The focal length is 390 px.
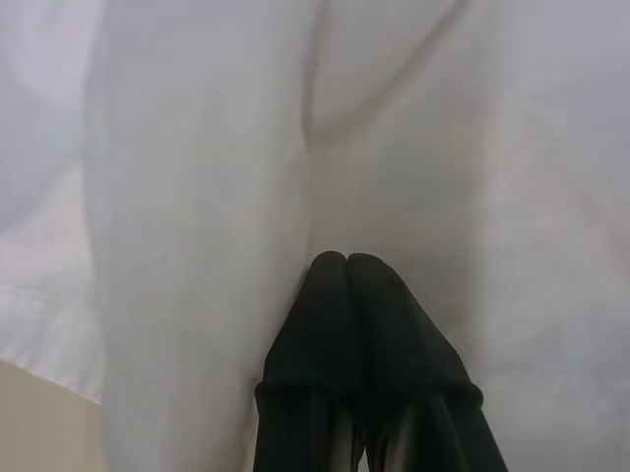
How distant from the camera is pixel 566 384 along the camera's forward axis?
3.19 inches

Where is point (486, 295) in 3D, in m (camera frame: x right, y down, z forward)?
(0.038, 0.013, 0.086)

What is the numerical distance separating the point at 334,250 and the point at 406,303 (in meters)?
0.02

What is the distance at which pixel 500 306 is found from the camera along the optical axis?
0.09 m

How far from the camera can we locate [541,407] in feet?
0.27

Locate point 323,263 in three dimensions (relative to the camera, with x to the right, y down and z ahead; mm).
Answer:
(2, 5, 79)

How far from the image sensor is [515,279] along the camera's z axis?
8.5 centimetres

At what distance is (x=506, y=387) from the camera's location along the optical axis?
0.08 meters

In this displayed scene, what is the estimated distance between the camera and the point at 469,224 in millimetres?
89

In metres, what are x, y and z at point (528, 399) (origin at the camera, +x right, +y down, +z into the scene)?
(0.046, 0.035, 0.083)

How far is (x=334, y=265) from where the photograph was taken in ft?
0.26

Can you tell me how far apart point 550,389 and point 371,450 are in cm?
4.6

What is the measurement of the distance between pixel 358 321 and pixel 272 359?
0.053ft

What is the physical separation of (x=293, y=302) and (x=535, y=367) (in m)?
0.06

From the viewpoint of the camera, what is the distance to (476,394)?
0.06m

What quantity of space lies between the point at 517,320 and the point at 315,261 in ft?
0.15

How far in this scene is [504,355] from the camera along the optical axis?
0.08 metres

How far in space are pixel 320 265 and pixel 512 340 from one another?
45mm
